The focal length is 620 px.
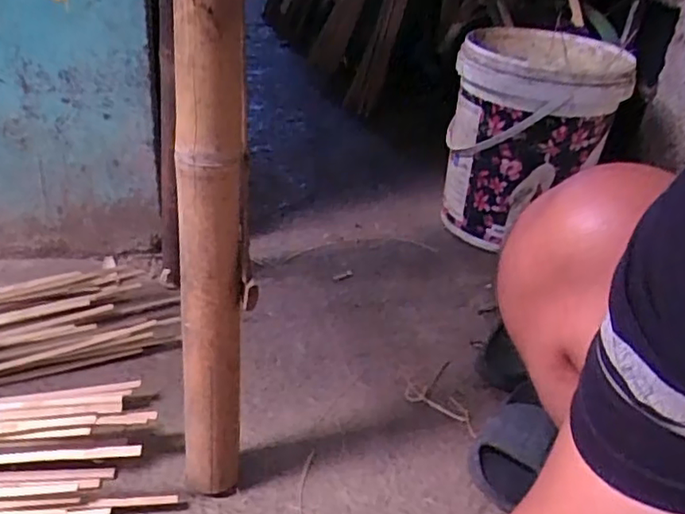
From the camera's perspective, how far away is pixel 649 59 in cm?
139.5

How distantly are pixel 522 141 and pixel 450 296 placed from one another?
1.005 ft

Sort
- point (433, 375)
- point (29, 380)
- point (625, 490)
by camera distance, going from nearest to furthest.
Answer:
1. point (625, 490)
2. point (29, 380)
3. point (433, 375)

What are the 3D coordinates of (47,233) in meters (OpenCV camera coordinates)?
(-0.507, -0.040, 1.045)

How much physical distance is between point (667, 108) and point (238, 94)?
108.7 cm

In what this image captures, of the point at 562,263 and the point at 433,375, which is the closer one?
the point at 562,263

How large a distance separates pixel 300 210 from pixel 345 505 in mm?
743

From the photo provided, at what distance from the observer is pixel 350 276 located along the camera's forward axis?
1110mm

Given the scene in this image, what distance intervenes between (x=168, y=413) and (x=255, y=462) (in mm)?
142

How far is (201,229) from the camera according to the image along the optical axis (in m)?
0.554

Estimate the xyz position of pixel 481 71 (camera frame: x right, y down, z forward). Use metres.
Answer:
(0.248, -0.333, 1.109)

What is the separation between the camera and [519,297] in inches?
16.94

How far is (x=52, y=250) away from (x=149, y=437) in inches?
17.46

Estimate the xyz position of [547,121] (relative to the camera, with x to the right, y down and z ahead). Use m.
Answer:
(0.359, -0.236, 1.086)

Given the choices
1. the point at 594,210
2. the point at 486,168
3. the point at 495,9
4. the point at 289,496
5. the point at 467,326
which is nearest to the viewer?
the point at 594,210

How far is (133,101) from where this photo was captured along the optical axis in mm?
966

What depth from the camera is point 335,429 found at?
0.817 m

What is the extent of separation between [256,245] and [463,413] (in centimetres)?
51.8

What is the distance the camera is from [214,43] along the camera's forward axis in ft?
1.606

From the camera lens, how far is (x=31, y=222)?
1027mm

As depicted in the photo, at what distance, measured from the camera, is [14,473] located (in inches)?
26.12

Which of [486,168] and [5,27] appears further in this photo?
[486,168]

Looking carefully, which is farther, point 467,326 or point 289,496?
point 467,326
